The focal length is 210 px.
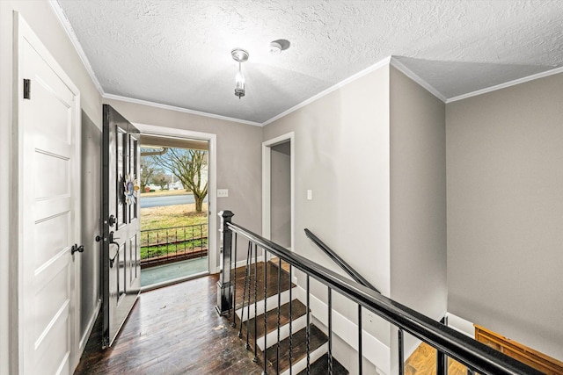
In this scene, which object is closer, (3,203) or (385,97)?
(3,203)

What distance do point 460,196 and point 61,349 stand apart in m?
3.71

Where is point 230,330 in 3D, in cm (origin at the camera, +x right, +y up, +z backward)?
(-46, -130, -194)

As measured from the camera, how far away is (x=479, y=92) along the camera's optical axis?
7.46ft

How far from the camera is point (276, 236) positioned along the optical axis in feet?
12.6

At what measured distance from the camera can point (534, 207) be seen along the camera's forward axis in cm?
200

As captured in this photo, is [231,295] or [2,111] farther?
[231,295]

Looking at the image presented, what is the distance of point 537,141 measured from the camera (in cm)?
197

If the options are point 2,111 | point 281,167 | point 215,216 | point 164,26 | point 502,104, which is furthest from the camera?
point 281,167

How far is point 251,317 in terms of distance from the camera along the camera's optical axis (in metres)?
2.31

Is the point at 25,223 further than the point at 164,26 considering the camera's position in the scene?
No

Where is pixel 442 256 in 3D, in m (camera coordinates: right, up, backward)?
(1.86, -0.80, -2.47)

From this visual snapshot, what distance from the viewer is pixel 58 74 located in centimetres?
127

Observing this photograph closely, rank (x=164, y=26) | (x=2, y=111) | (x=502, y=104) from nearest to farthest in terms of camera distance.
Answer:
(x=2, y=111)
(x=164, y=26)
(x=502, y=104)

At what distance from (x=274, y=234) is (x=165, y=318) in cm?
202

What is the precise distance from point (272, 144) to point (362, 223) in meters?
1.97

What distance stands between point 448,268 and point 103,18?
390 centimetres

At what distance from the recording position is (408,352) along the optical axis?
2.05 metres

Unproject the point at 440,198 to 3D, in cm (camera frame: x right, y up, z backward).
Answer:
(181, -13, -244)

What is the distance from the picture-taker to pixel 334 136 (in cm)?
230

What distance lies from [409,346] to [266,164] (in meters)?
2.87

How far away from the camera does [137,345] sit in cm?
175

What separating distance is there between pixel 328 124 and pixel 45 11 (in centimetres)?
220
